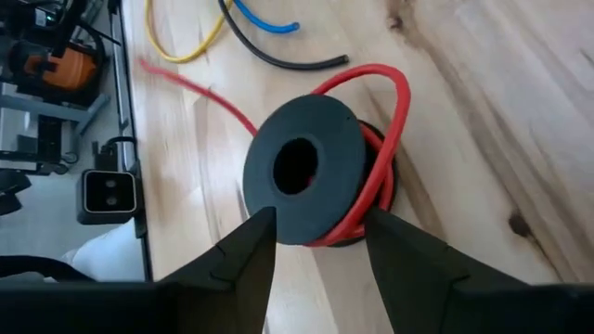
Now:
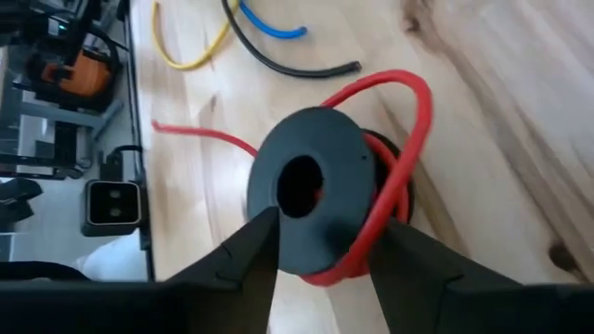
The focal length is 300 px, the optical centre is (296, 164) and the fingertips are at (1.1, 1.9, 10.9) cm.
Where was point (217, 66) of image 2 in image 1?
[212, 59]
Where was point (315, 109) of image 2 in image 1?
[308, 96]
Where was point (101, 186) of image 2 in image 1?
[97, 176]
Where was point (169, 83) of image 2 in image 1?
[163, 75]
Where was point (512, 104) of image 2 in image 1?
[481, 94]
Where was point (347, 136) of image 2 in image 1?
[339, 120]
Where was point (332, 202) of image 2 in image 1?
[324, 179]
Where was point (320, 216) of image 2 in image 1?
[313, 194]
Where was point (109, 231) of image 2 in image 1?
[105, 219]
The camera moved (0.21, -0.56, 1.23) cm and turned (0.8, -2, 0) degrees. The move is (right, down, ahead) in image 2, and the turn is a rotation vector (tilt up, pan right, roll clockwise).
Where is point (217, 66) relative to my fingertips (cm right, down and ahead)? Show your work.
In image 1: (212, 59)
Lens distortion: small
Corrected for the turn = (212, 59) rotated by (-0.8, 2, 0) degrees = (224, 65)
Parallax in x = 224 - 217 = 7 px, too small to triangulate
Depth by eye: about 24.3 cm
Right of the camera = (x - centre x) * depth / focal length = (217 - 296) * 24.3 / 300 = -6.4 cm
Down from the camera = (y - centre y) * depth / focal length = (66 - 164) * 24.3 / 300 = -7.9 cm
Offset = (right, down, depth) - fingertips = (-6.4, -7.9, 24.3) - (1.1, 1.9, 10.9) = (-7.5, -9.8, 13.4) cm
If I closed now, would that point be between the fingertips? no
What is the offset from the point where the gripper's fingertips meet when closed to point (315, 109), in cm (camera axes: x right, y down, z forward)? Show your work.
In image 1: (308, 96)
Lens distortion: small
Corrected for the turn = (308, 96) rotated by (-0.8, 2, 0) degrees = (318, 100)
Parallax in y = 100 - 109 = -9 px, too small to triangulate
Depth by eye: about 12.3 cm
Right of the camera = (x - centre x) * depth / focal length = (315 - 296) * 12.3 / 300 = 0.8 cm
Down from the camera = (y - centre y) * depth / focal length = (109 - 164) * 12.3 / 300 = -2.3 cm
Offset = (right, down, depth) - fingertips = (0.8, -2.3, 12.3) - (1.1, 1.9, 10.9) = (-0.3, -4.2, 1.4) cm
If I closed now, would that point be between the fingertips? no
